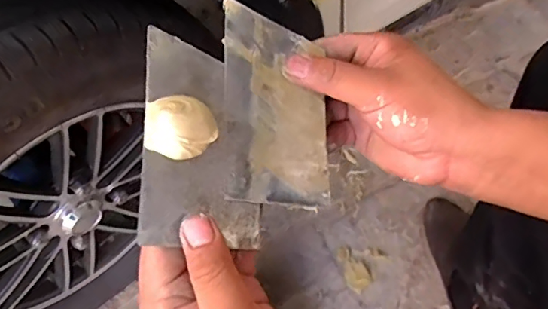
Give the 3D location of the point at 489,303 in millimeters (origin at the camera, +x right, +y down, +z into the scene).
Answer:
(289, 199, 686)

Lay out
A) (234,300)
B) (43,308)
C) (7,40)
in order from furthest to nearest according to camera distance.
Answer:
1. (43,308)
2. (7,40)
3. (234,300)

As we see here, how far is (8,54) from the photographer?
1.414 ft

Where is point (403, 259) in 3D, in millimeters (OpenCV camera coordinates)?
(220, 179, 872)

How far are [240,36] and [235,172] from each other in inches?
3.71

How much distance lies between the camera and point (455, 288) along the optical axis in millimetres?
759

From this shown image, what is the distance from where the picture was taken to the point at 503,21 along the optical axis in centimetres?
107.3

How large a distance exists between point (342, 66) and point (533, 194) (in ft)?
0.51

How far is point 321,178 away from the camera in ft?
1.12

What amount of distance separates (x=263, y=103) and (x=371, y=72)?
0.07 meters

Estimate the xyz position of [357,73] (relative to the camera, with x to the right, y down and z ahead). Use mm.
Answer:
(54, -53, 331)

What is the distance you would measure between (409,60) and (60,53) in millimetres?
304

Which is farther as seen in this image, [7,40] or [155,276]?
[7,40]

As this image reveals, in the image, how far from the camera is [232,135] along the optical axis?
0.32 meters

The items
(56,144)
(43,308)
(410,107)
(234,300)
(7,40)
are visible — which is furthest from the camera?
(43,308)

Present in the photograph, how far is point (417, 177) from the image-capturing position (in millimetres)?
350

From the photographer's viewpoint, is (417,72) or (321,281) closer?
(417,72)

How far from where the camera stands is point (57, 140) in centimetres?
54.5

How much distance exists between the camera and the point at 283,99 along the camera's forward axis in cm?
34.4

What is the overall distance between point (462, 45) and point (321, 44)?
2.575 ft

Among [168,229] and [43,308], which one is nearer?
[168,229]

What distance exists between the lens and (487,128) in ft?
1.06

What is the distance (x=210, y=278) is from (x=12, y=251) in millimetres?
449
